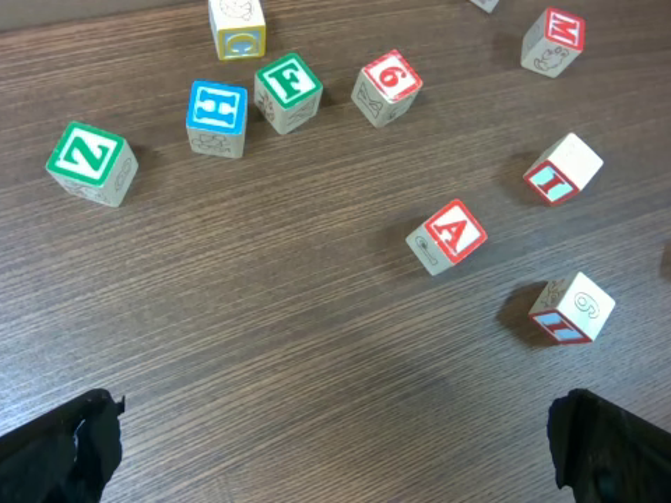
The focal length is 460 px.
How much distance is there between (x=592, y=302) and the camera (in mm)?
259

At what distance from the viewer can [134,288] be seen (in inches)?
9.64

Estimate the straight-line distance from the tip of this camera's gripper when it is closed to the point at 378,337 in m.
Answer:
0.17

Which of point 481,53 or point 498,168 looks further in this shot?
point 481,53

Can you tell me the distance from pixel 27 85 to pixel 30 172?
2.15 inches

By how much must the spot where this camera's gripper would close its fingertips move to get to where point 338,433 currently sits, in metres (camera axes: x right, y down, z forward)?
(0.001, 0.064, 0.149)

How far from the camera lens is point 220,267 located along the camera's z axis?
256 mm

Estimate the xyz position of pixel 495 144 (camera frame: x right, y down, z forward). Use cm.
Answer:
(11.1, -7.4, 31.1)

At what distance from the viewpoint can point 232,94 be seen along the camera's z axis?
0.823 ft

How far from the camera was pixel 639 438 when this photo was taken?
0.233 feet

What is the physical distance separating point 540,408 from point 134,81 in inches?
12.34

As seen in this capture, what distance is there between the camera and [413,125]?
303 millimetres

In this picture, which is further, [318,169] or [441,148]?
[441,148]

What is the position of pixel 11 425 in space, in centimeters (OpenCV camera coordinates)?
(-15.5, 8.4, 21.9)

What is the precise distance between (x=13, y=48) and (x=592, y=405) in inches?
13.17

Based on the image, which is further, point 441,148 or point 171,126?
point 441,148

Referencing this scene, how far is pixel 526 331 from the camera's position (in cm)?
27.9

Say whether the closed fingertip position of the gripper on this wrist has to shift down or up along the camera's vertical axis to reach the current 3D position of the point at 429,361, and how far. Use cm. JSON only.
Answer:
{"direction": "down", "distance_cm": 3.0}

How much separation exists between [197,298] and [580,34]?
310 millimetres

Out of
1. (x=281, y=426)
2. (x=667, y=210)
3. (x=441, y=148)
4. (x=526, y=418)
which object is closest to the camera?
(x=281, y=426)

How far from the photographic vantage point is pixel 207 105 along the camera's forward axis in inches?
9.72

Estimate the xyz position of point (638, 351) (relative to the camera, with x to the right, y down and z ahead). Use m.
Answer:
(0.198, 0.065, 0.290)

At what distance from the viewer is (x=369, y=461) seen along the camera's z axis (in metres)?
0.24

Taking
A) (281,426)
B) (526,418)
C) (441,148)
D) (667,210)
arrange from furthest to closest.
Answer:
(667,210)
(441,148)
(526,418)
(281,426)

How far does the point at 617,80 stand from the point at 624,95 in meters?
0.01

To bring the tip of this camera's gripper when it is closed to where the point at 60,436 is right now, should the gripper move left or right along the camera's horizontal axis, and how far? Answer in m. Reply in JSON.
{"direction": "left", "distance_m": 0.048}

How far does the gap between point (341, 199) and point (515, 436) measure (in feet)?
0.57
